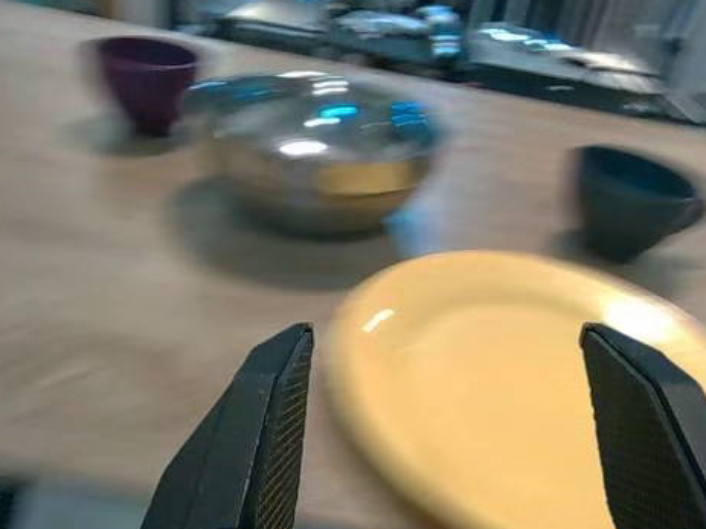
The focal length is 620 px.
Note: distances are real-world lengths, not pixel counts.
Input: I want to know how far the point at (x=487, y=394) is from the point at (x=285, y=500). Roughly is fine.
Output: 20 cm
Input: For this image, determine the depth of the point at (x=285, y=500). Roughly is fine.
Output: 8 cm
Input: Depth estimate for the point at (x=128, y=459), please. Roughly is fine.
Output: 23 cm
